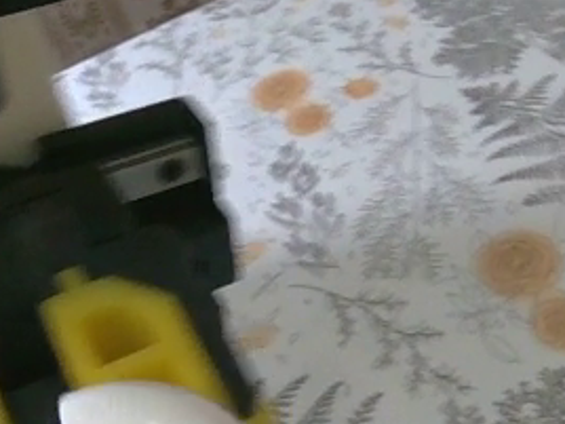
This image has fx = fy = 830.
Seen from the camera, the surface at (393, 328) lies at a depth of 15.1 in.
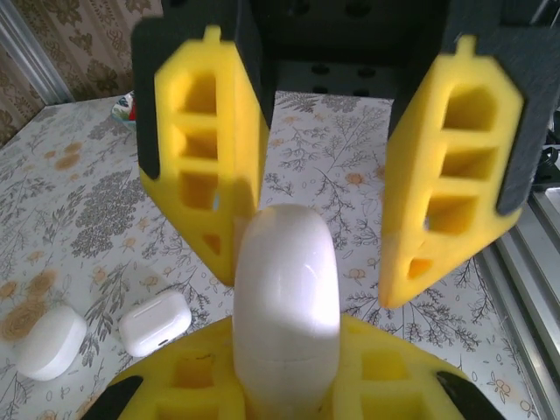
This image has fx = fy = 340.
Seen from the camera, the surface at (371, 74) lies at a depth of 4.6 in.
